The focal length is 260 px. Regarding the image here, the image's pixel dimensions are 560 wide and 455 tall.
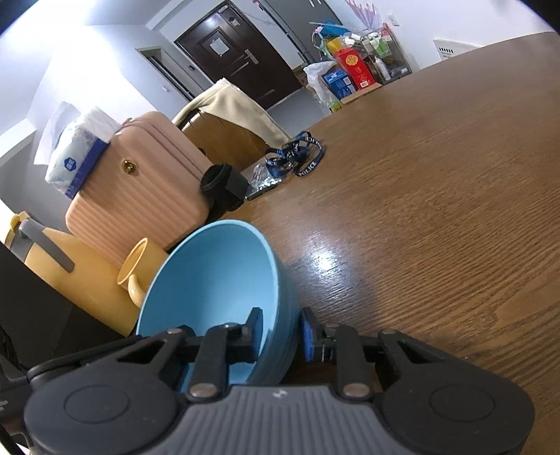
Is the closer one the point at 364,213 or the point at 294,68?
the point at 364,213

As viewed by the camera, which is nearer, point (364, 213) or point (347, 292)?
point (347, 292)

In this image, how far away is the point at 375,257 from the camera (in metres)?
0.21

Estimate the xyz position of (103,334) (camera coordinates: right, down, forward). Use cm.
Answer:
(-30.2, 14.0, 34.9)

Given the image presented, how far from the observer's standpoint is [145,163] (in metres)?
0.36

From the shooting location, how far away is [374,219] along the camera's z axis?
0.23 metres

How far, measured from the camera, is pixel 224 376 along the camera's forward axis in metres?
0.06

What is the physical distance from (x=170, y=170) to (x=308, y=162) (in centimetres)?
22.6

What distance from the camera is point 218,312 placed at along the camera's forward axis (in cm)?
20.7

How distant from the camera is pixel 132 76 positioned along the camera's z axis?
6.277ft

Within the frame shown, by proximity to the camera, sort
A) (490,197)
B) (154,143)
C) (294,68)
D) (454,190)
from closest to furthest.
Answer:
(490,197) < (454,190) < (154,143) < (294,68)

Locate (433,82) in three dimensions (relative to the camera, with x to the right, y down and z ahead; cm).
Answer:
(25.0, -28.1, 30.7)

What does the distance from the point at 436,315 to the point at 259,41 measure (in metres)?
4.82

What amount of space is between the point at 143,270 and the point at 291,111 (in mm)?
3627

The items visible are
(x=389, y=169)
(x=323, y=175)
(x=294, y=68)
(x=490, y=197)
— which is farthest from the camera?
(x=294, y=68)

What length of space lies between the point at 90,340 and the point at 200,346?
1.243ft

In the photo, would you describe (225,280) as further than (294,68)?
No

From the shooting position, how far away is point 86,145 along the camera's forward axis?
0.30m

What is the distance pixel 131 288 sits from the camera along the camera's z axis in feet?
1.13

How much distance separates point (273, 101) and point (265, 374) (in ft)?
15.91

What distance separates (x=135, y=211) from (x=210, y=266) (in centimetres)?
30.8

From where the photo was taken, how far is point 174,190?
1.315ft

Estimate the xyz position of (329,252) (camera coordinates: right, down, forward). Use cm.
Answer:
(4.6, 0.0, 24.6)
